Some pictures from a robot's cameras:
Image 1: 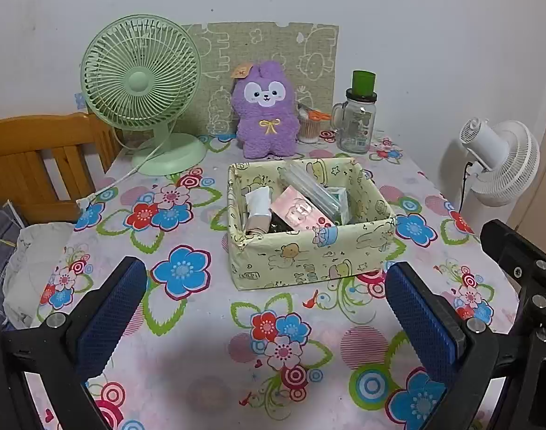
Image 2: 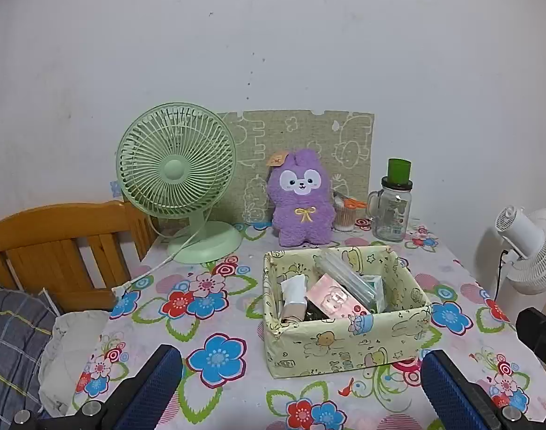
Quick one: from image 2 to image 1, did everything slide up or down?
up
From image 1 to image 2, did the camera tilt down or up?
up
